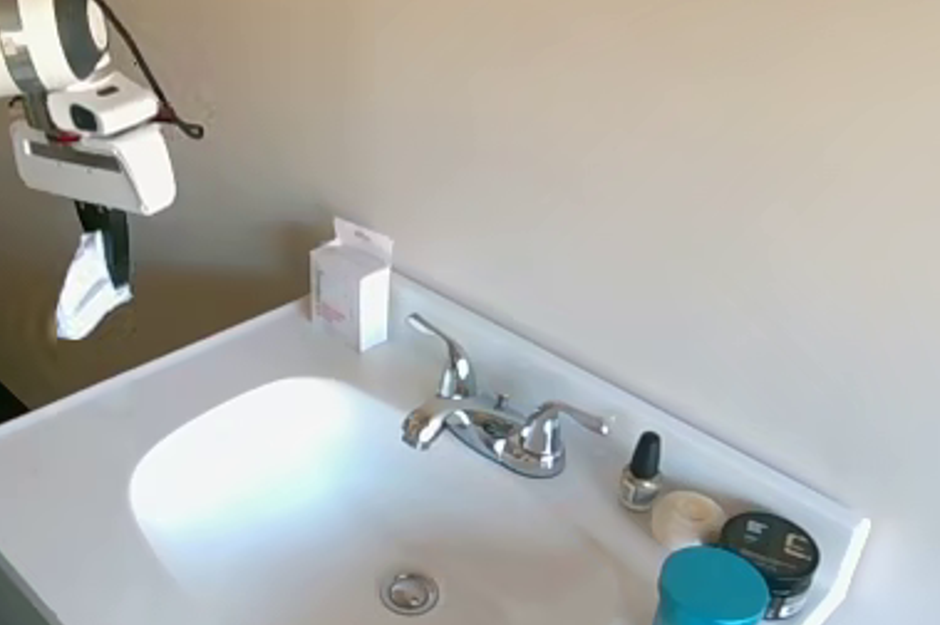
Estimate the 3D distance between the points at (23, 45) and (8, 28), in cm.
1.6
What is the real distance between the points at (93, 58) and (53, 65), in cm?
3.5
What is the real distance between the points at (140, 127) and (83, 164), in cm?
7.7
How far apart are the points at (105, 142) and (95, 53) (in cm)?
9.6
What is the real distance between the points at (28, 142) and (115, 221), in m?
0.117
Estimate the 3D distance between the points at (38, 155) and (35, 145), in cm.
1.0
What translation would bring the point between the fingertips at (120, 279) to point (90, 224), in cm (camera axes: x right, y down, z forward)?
-2.0, -5.1, -3.7
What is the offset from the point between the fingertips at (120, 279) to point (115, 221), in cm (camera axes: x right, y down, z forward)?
0.8, -5.1, -4.9
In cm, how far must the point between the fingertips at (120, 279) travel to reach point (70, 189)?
10.6
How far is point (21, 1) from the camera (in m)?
0.740
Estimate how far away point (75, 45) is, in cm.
75.9
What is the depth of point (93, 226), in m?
0.967
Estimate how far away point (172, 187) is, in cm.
89.8
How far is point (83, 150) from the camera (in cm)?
90.5
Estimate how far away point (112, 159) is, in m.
0.885
